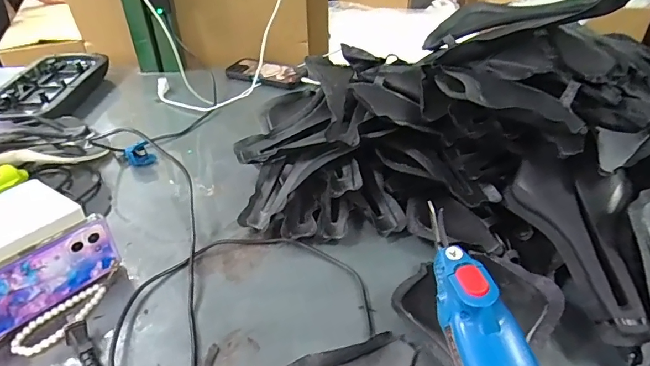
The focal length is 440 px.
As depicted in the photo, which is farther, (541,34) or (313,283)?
(541,34)

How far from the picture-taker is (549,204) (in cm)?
48.2

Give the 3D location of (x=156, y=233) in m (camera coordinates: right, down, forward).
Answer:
(-0.271, 0.080, 0.707)

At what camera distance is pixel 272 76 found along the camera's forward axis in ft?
3.02

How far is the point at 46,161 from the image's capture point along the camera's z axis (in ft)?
2.17

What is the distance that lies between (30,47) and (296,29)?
1345 millimetres

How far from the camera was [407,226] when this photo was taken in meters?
0.55

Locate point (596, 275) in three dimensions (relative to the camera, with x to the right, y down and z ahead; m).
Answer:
(0.264, 0.090, 0.428)

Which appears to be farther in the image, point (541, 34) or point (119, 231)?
point (119, 231)

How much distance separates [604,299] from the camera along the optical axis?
41.0 cm

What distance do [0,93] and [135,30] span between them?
0.899 ft

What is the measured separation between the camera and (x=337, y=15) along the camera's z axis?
2.42 m

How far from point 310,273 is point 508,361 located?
0.28 m

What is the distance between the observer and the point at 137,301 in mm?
483

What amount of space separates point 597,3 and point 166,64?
0.80 metres

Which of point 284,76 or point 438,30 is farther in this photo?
point 284,76

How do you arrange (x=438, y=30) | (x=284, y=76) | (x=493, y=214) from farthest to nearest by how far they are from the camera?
(x=284, y=76) > (x=438, y=30) > (x=493, y=214)

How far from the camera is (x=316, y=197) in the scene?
0.57m

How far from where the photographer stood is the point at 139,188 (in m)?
0.70

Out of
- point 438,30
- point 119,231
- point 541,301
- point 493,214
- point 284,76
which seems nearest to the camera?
point 541,301

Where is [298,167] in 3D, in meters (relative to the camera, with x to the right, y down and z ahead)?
(-0.035, -0.020, 0.586)

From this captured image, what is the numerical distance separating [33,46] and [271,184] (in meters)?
1.65

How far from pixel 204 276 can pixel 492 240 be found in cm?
33.4
